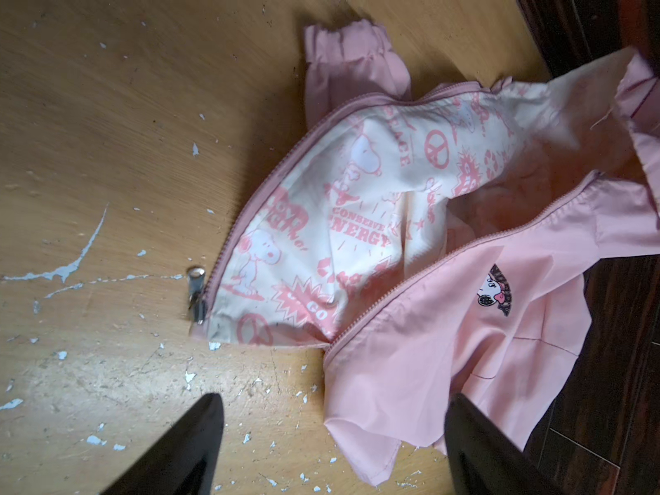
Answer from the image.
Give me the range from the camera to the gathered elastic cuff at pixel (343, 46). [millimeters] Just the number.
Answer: 216
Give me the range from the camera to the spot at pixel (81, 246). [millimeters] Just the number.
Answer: 159
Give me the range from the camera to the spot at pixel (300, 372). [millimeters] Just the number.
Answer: 254
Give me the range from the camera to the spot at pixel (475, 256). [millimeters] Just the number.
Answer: 231
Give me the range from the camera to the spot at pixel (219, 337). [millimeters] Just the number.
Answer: 199
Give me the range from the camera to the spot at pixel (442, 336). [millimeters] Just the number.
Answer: 236
